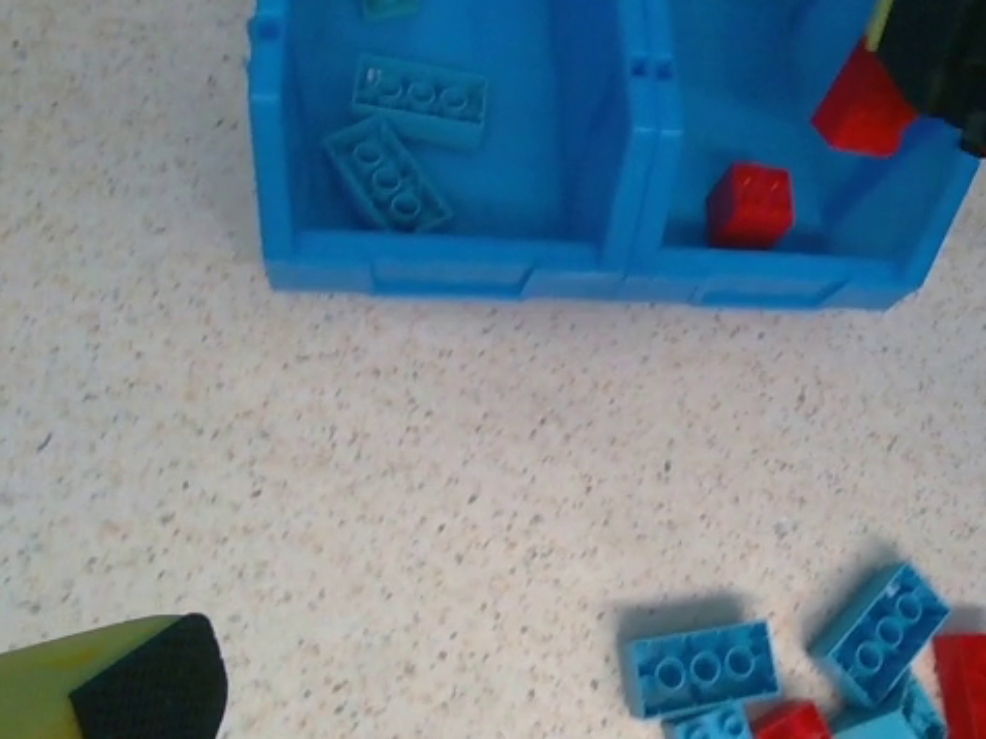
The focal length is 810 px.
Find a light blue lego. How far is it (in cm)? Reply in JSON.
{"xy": [686, 671], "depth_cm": 34.3}
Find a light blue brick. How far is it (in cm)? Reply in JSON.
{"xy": [893, 615], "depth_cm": 37.4}
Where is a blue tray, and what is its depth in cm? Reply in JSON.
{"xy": [659, 23], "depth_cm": 33.7}
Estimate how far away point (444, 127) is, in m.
0.40
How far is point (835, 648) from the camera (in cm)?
35.7
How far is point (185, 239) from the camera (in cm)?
37.2
